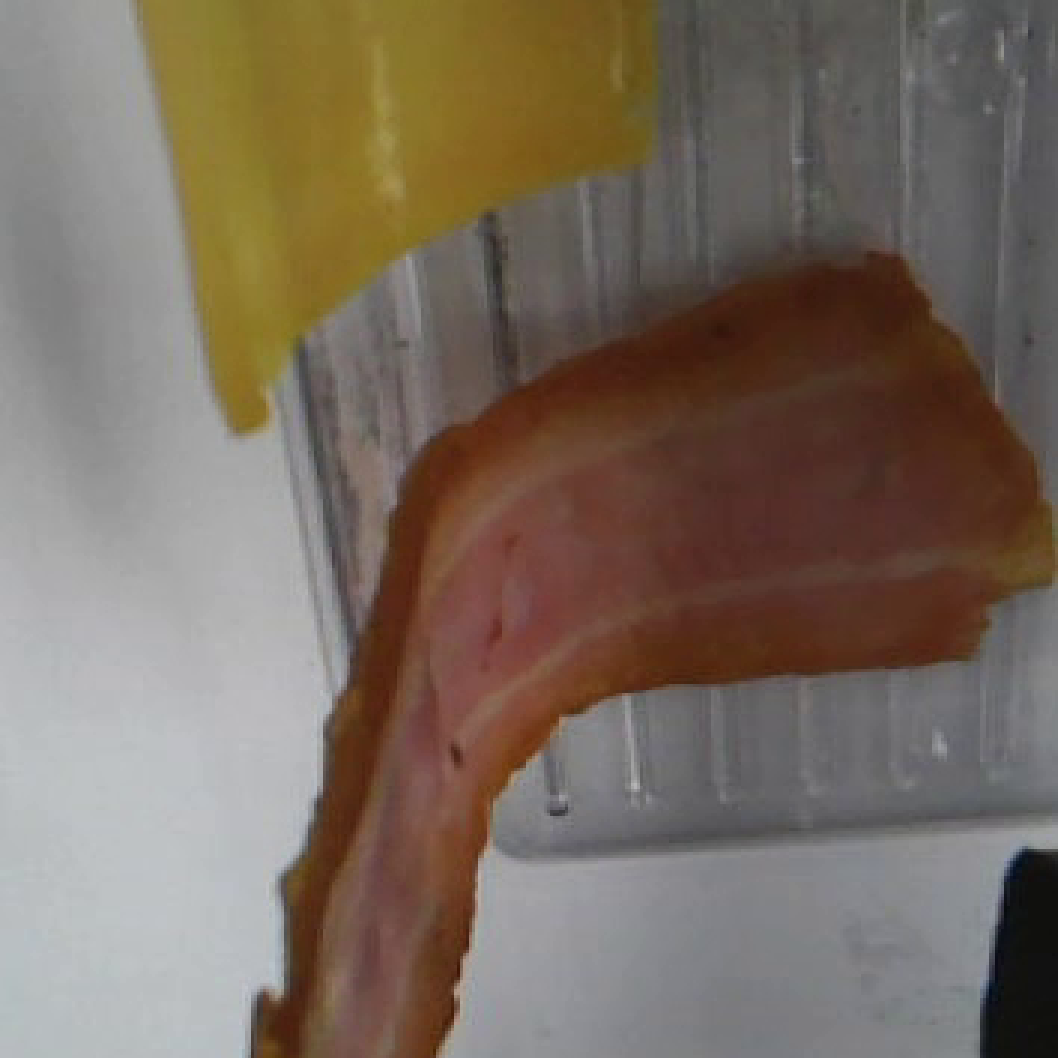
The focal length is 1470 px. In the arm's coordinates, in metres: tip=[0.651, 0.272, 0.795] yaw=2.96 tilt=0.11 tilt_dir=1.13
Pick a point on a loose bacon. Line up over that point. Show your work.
Loose bacon: pixel (664, 566)
Where the gripper would land: (452, 808)
Error right in the picture ~ 0.024 m
Error up in the picture ~ 0.008 m
Picture right, in the arm's axes = (cos(yaw), sin(yaw)) = (cos(2.96), sin(2.96)) = (-0.984, 0.181)
Picture up, in the arm's axes = (-sin(yaw), cos(yaw)) = (-0.181, -0.984)
Move = error right * picture right + error up * picture up = 0.024 * (-0.984, 0.181) + 0.008 * (-0.181, -0.984) = (-0.025, -0.004) m
Target = tip + move = (0.651, 0.272) + (-0.025, -0.004) = (0.626, 0.268) m
Distance to move = sqrt((-0.025)**2 + (-0.004)**2) = 0.025 m
Lined up before moving (within 0.02 m)? 0.025 >= 0.02, so no
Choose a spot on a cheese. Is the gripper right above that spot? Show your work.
Cheese: pixel (369, 79)
Where the gripper would land: (452, 808)
Error right in the picture ~ -0.009 m
Error up in the picture ~ 0.064 m
Picture right, in the arm's axes = (cos(yaw), sin(yaw)) = (cos(2.96), sin(2.96)) = (-0.984, 0.181)
Picture up, in the arm's axes = (-sin(yaw), cos(yaw)) = (-0.181, -0.984)
Move = error right * picture right + error up * picture up = -0.009 * (-0.984, 0.181) + 0.064 * (-0.181, -0.984) = (-0.003, -0.065) m
Target = tip + move = (0.651, 0.272) + (-0.003, -0.065) = (0.648, 0.207) m
Distance to move = sqrt((-0.003)**2 + (-0.065)**2) = 0.065 m
Lined up (within 0.02 m)? 0.065 >= 0.02, so no
